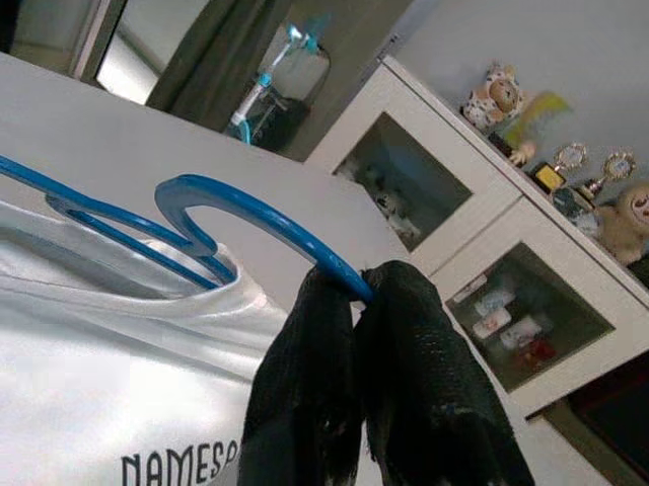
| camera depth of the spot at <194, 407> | 21.5 cm |
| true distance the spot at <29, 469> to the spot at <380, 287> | 17.9 cm |
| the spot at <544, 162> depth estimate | 97.6 cm |
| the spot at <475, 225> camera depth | 80.6 cm |
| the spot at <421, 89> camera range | 79.2 cm |
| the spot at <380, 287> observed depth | 8.0 cm |
